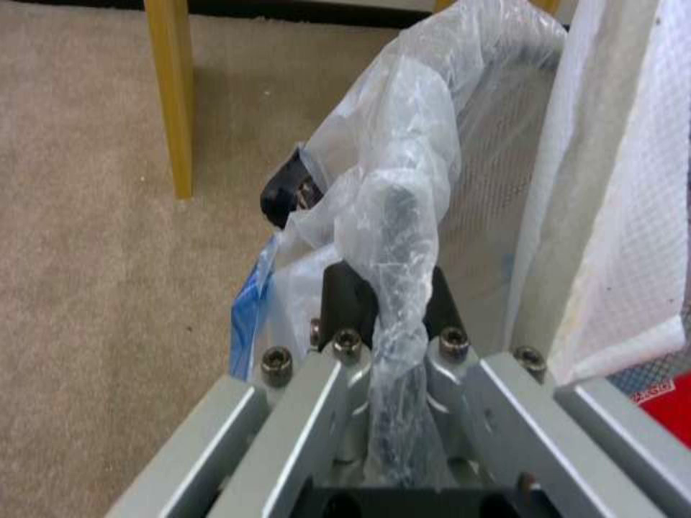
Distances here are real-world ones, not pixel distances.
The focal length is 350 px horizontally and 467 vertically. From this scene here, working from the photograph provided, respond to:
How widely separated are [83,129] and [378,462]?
803 millimetres

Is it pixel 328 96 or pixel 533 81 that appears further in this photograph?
pixel 328 96

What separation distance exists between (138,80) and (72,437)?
2.094ft

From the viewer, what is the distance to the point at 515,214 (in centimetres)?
17.0

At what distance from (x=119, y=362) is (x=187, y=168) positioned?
260 mm

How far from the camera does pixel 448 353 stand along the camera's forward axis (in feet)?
0.318

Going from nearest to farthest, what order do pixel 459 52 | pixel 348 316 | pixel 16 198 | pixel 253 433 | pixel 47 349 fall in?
pixel 253 433 → pixel 348 316 → pixel 459 52 → pixel 47 349 → pixel 16 198

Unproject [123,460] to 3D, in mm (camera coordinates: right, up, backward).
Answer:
(-233, -161, -368)

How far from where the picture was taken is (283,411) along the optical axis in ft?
0.251

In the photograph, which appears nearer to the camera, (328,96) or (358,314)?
(358,314)

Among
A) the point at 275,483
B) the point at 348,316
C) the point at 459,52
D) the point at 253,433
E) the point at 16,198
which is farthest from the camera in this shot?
the point at 16,198

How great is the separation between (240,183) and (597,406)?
0.637 meters

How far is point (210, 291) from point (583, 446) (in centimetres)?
50.0

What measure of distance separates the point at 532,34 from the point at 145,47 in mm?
998

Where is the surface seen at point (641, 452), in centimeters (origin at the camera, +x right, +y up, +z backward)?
(5.8, -2.9, -6.9)

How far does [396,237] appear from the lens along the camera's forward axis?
111 mm

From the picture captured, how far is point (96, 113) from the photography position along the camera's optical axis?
709 millimetres

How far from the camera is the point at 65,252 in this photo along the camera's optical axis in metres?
0.510

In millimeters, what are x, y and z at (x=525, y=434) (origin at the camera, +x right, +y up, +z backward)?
(38, -28, -74)

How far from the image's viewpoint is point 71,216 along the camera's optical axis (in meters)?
0.551

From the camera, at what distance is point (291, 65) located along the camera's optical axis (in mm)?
948

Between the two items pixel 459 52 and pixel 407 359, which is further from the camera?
pixel 459 52

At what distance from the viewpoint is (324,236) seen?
0.490ft
